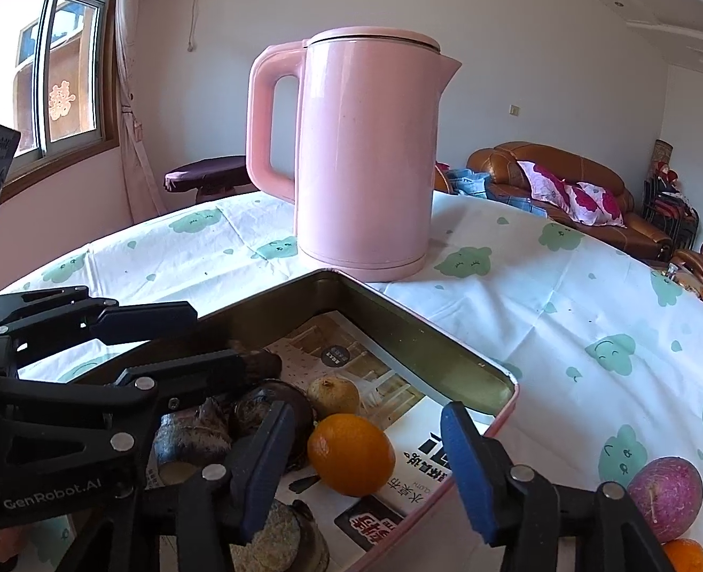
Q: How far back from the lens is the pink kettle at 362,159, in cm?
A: 25.8 centimetres
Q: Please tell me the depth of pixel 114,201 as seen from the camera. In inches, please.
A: 63.5 inches
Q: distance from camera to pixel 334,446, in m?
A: 0.124 metres
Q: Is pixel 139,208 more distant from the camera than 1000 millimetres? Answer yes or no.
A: Yes
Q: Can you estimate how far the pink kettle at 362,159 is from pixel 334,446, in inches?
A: 8.6 inches
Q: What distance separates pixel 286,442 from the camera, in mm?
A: 96 millimetres
